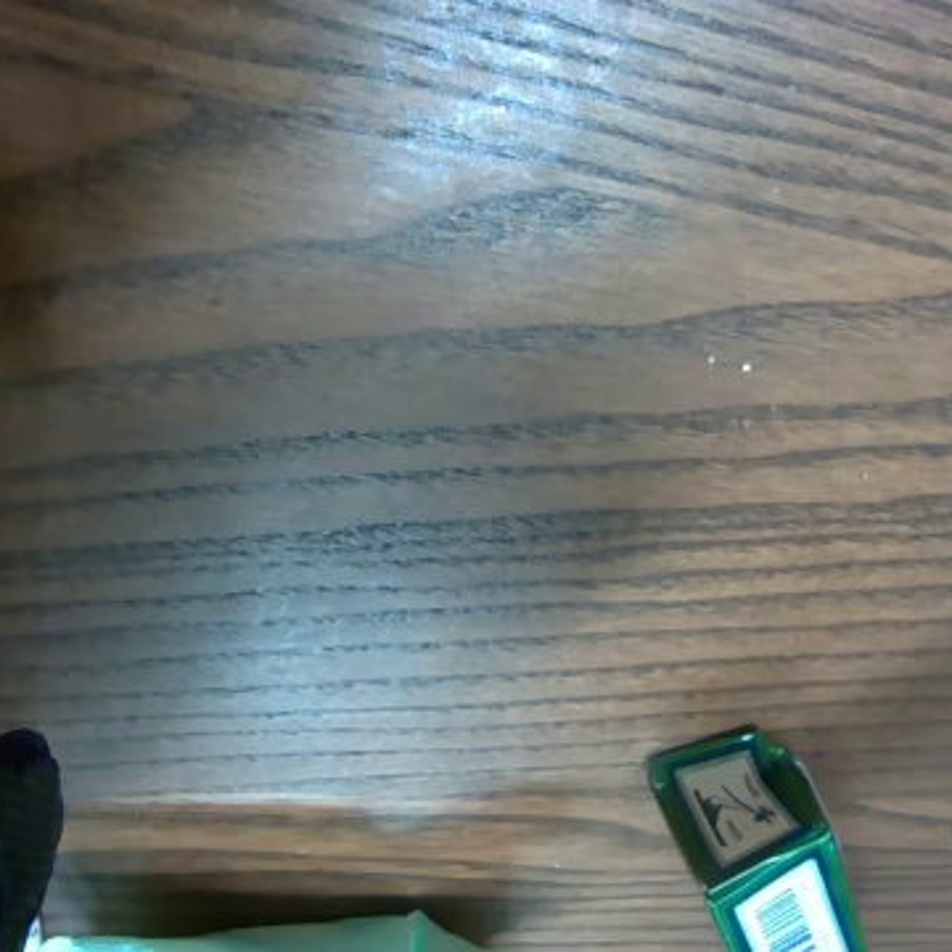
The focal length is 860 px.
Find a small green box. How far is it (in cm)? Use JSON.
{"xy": [731, 781], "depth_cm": 17.3}
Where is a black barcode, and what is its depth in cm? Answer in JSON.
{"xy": [776, 913], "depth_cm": 16.1}
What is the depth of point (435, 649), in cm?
15.5
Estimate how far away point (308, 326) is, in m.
0.124
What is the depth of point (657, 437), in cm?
14.4
